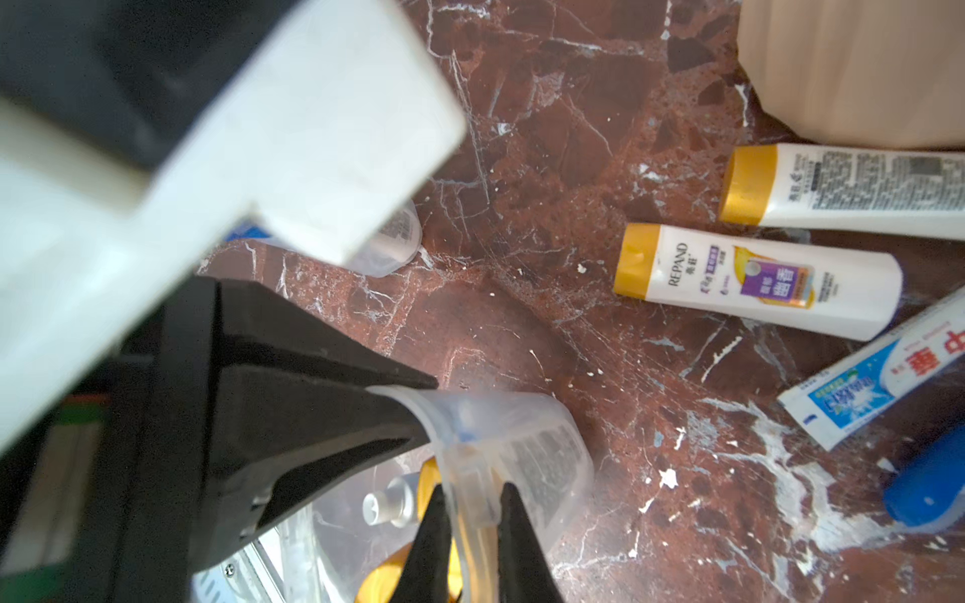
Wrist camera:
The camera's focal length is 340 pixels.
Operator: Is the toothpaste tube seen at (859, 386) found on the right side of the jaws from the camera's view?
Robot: Yes.
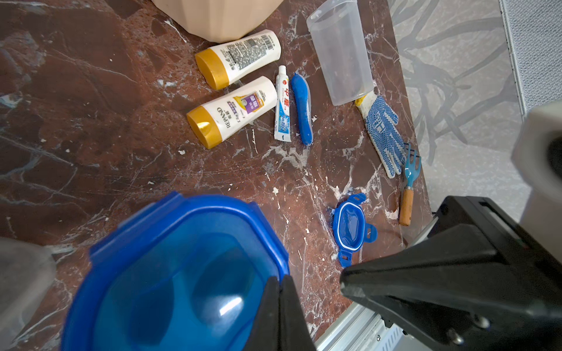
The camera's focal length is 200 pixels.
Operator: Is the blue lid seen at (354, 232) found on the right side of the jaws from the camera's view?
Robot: Yes.
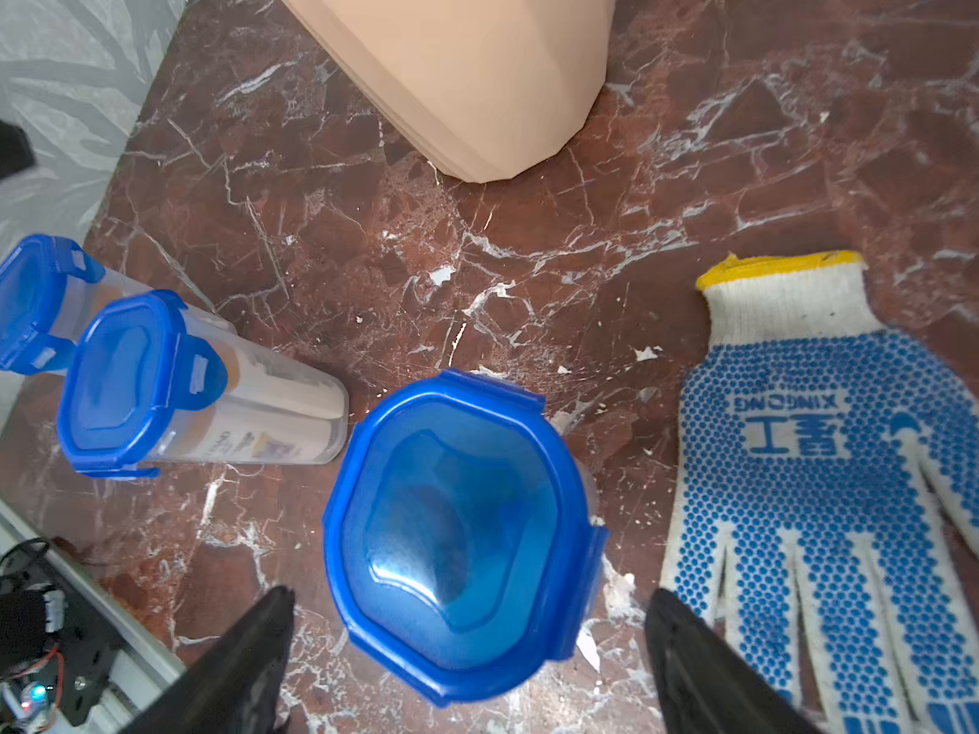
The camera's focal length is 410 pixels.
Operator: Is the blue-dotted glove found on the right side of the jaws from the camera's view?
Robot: Yes.
